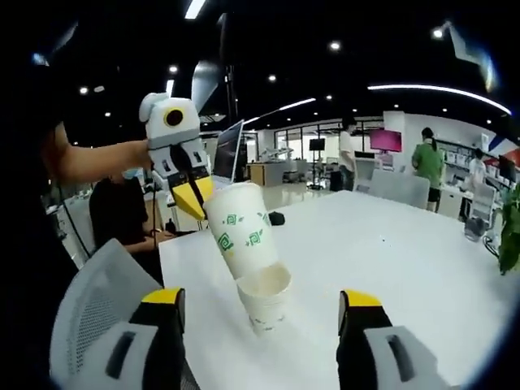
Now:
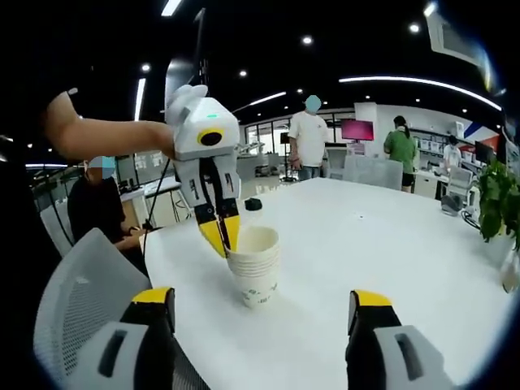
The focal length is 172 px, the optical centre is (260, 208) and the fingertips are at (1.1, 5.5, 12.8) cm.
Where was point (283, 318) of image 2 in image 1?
[286, 344]
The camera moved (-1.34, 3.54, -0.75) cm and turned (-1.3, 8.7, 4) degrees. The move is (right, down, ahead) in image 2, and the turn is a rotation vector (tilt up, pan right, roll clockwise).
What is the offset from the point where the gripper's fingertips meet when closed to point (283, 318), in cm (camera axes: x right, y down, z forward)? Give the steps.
Match in image 1: (286, 344)
Lens distortion: too large to triangulate
Depth by eye ≈ 21.3 cm
Right of the camera ≈ 3.3 cm
Down from the camera ≈ 16.2 cm
From the fingertips = (right, down, depth) - fingertips = (3.3, 16.2, 21.3) - (1.1, 5.5, 12.8) = (2.2, 10.7, 8.5) cm
Is that point where the fingertips would close? no
